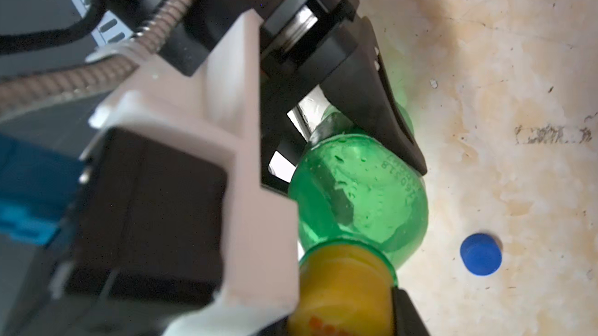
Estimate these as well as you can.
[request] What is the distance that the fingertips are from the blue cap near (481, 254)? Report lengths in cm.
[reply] The fingertips are 21.2 centimetres from the blue cap near (481, 254).
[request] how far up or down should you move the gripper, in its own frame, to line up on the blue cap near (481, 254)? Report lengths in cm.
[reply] In the gripper's own frame, the vertical correction needed to align with the blue cap near (481, 254) is 11.3 centimetres down.
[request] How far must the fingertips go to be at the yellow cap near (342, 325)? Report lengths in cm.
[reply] Something like 1.7 centimetres.
